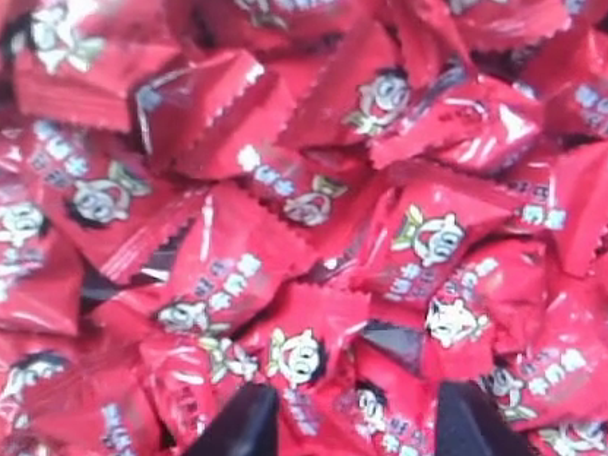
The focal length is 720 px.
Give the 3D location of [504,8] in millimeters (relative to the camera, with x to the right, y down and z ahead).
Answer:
(36, -39, 127)

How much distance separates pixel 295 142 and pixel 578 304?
72mm

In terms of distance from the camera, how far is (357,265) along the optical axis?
0.517 feet

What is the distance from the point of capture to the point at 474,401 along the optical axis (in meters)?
0.105

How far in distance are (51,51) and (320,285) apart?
0.235 ft

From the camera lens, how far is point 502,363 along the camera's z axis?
6.20 inches

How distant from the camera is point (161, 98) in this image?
0.480 ft

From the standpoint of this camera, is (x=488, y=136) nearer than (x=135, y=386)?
Yes

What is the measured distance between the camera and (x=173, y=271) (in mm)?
155

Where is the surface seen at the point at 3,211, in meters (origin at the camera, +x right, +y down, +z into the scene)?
(-0.060, -0.003, 0.152)

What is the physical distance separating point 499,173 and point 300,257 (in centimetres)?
4.7

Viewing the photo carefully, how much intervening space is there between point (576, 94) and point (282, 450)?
9.8 centimetres

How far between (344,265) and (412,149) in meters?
0.035

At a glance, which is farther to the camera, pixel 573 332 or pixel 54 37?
pixel 573 332

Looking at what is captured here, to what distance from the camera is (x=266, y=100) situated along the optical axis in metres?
0.147

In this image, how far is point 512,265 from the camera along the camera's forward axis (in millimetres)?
151

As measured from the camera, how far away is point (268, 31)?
14.7 centimetres

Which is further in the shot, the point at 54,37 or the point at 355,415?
the point at 355,415

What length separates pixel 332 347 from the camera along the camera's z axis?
15.1cm

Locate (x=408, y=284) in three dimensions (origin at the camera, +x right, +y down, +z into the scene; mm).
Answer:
(23, 12, 156)

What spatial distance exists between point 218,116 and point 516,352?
0.082m
